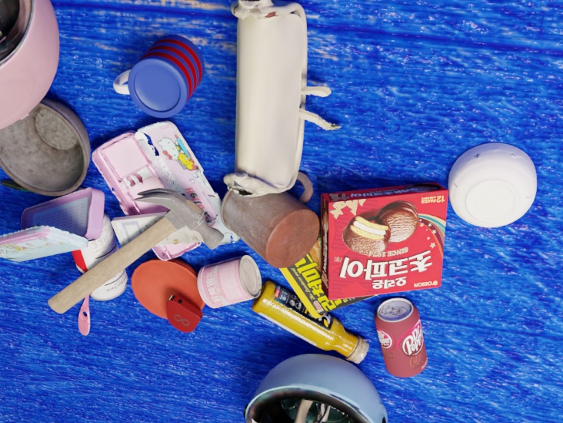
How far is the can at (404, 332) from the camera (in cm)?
104.3
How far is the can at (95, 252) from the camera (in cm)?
109.1
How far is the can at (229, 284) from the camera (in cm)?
105.8
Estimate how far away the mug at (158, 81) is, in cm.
87.1
